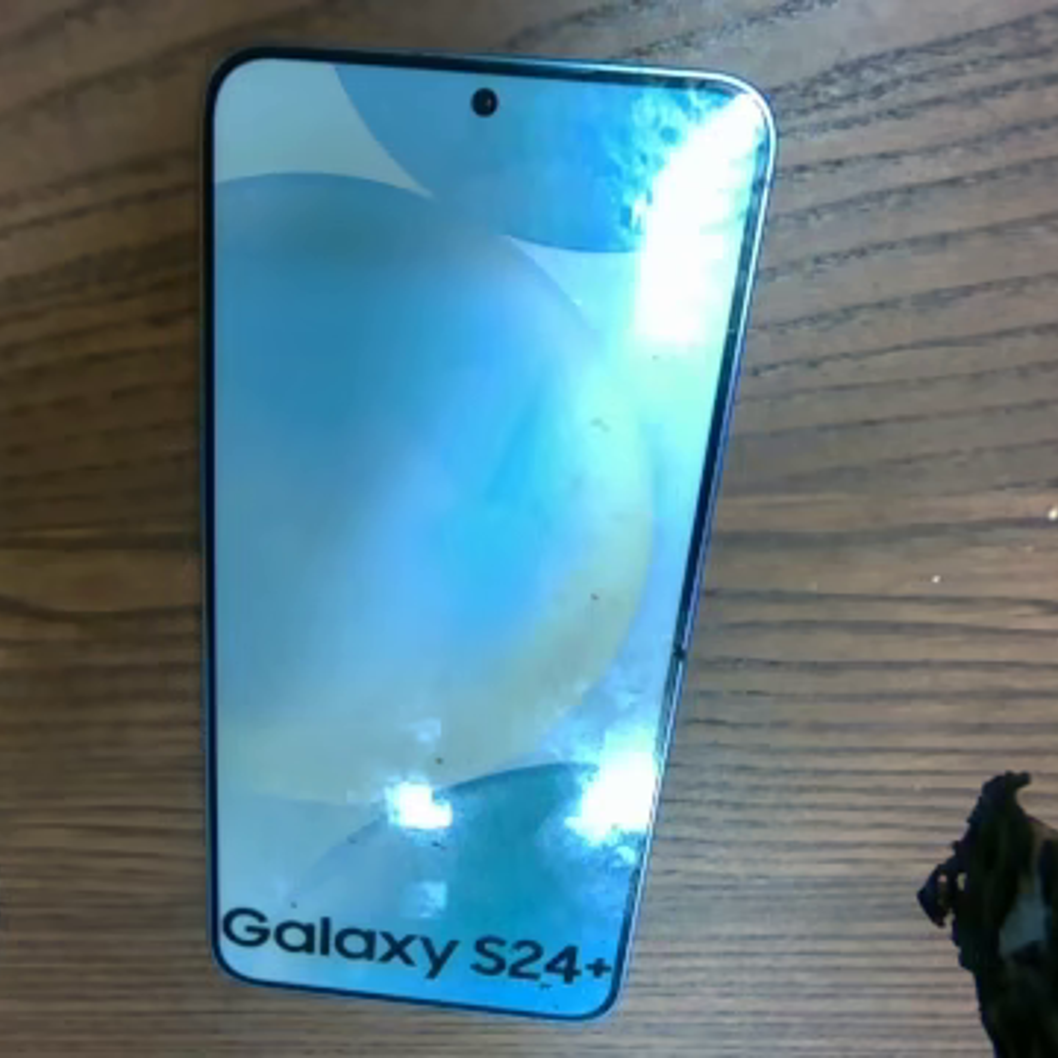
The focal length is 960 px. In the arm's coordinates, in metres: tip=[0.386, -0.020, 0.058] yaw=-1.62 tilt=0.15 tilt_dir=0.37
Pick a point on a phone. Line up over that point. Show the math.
Phone: at (483, 216)
Going straight down, the gripper lands at: (460, 630)
Offset right in the picture ≈ 0.002 m
Offset up in the picture ≈ 0.061 m
Picture right, in the arm's axes = (cos(yaw), sin(yaw)) = (cos(-1.62), sin(-1.62)) = (-0.049, -0.999)
Picture up, in the arm's axes = (-sin(yaw), cos(yaw)) = (0.999, -0.049)
Move = offset right * picture right + offset up * picture up = 0.002 * (-0.049, -0.999) + 0.061 * (0.999, -0.049) = (0.061, -0.005) m
New position = tip + move = (0.386, -0.020) + (0.061, -0.005) = (0.447, -0.025) m
Distance to move = sqrt(0.061^2 + (-0.005)^2) = 0.061 m
Already lined up (within 0.02 m)? 0.061 >= 0.02, so no
